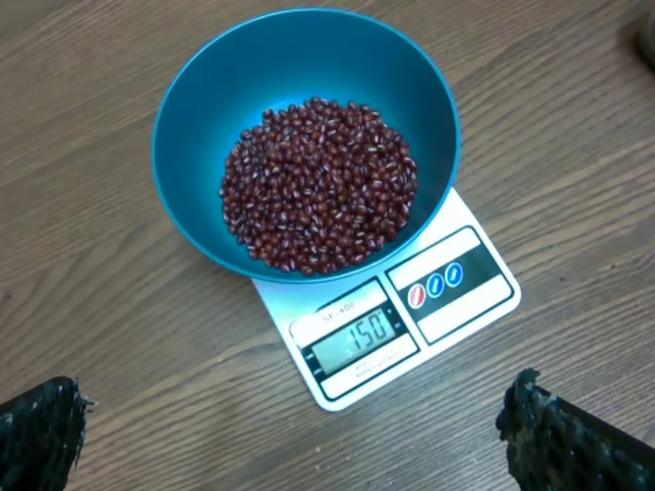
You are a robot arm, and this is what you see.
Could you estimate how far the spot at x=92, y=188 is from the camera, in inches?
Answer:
Around 13.8 in
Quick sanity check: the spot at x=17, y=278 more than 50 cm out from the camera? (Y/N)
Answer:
N
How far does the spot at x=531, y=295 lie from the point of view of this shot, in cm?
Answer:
Around 31.2 cm
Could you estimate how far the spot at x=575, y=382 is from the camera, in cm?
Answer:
Around 29.4 cm
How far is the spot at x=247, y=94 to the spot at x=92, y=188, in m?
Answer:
Around 0.157 m
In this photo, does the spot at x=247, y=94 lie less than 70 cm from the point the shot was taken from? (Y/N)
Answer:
Y
